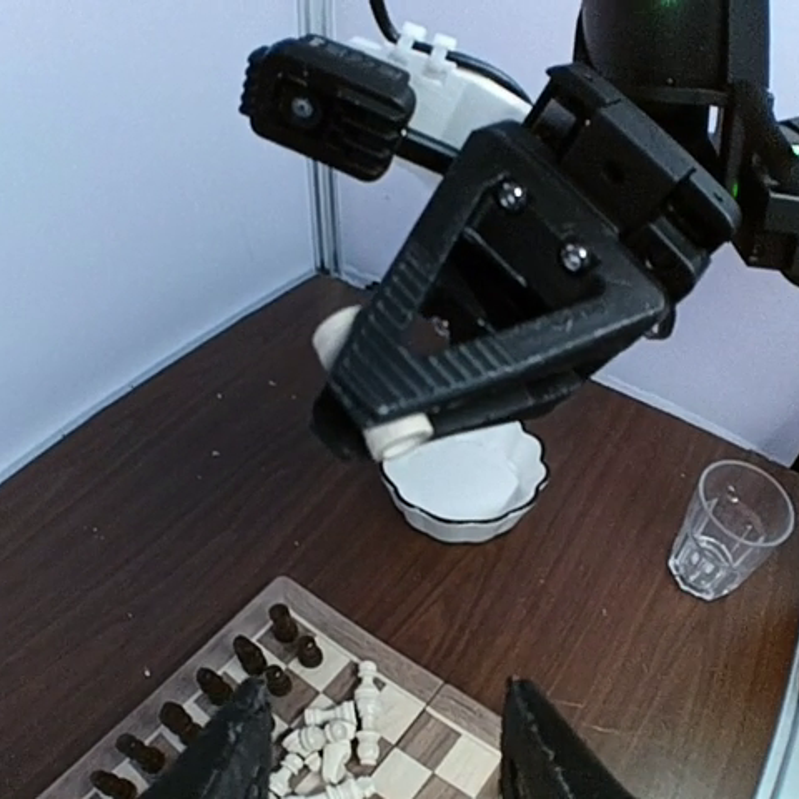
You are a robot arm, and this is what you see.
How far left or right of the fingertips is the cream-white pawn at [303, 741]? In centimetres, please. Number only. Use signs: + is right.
-4.9

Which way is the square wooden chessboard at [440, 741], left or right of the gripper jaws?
right

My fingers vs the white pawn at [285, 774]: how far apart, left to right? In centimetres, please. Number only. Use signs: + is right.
-5.9

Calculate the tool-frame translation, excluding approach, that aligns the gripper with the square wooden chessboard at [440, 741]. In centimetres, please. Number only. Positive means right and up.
(3.2, -21.9)

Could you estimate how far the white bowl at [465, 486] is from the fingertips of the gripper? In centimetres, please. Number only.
39.1

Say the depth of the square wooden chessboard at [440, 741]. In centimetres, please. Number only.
30.2

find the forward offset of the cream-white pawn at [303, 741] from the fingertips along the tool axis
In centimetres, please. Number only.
12.1

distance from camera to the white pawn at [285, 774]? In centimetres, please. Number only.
27.8

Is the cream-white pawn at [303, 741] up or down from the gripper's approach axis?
down

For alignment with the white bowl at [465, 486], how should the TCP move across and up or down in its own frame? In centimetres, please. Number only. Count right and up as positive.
(6.6, -16.6)

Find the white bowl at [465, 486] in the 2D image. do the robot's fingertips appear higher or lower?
lower

